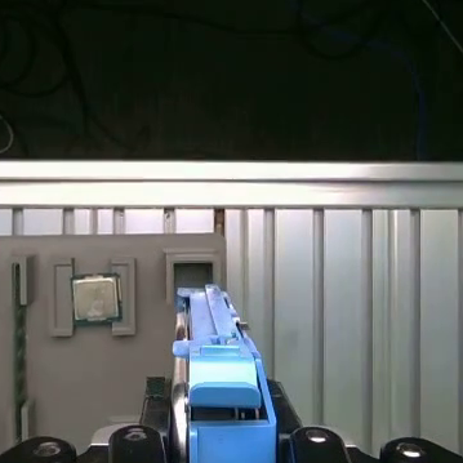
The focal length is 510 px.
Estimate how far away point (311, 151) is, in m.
1.25
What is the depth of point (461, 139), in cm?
126.2
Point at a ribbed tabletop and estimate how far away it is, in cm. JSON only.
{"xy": [415, 314], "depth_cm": 41.0}
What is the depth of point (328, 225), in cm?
40.9
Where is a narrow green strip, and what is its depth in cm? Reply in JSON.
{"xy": [19, 337], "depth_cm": 38.2}
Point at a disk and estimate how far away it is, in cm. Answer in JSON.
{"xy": [210, 332], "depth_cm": 17.4}
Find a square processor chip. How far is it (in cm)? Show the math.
Location: (96, 301)
Opposite edges: (96, 275), (96, 321)
Size in pixels = 321 − 275 = 46 px
Actual size ≈ 3.5 cm
Distance from the camera = focal length × actual size / size in pixels = 510 × 3.5 / 46 = 38.8 cm
